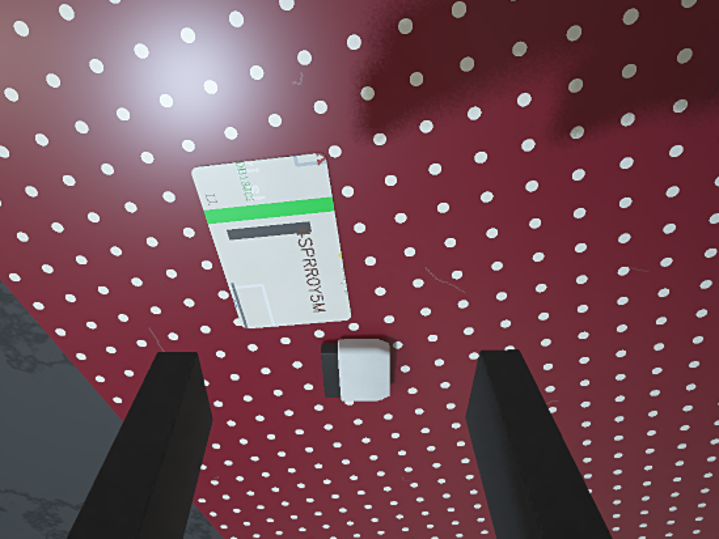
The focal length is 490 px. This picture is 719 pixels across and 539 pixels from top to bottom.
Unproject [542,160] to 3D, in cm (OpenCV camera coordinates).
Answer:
(7.1, -4.2, 19.2)

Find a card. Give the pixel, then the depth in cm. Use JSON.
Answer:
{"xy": [276, 238], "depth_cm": 21.1}

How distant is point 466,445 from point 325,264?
0.507 ft

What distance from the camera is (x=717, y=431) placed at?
29.0cm

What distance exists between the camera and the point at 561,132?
18.6cm

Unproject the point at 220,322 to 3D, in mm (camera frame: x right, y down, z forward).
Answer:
(-68, 26, 240)

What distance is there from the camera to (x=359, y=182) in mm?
197

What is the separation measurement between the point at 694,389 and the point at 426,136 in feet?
0.683

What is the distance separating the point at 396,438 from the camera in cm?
29.4

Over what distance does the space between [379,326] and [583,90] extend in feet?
0.435

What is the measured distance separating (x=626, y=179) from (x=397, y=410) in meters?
0.164

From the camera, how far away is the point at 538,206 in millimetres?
204

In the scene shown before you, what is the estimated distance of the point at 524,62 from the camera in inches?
6.72

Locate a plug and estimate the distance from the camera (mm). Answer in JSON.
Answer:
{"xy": [356, 369], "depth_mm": 245}

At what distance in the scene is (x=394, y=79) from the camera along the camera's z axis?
0.569ft

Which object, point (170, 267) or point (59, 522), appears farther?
point (59, 522)

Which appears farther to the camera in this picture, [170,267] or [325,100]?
[170,267]

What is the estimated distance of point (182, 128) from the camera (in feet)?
0.601
